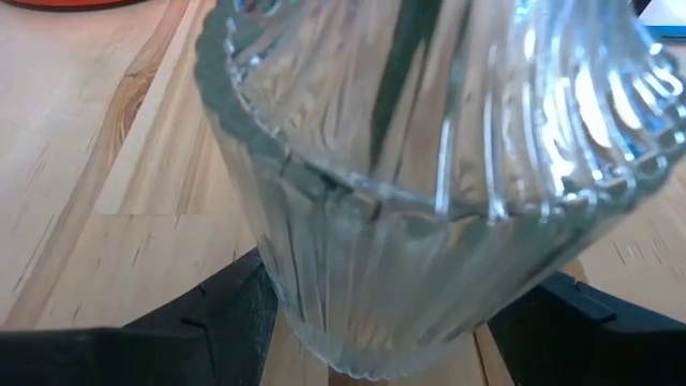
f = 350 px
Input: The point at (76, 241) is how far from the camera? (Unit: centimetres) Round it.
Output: The point at (76, 241) sits about 10 cm away.
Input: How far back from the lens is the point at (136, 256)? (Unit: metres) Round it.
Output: It's about 0.10 m away.
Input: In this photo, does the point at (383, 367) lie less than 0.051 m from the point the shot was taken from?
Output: Nope
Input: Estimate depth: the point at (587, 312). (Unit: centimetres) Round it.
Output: About 6 cm from the camera.
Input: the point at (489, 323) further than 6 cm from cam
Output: Yep
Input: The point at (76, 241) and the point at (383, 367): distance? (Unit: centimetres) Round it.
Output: Approximately 10 cm.
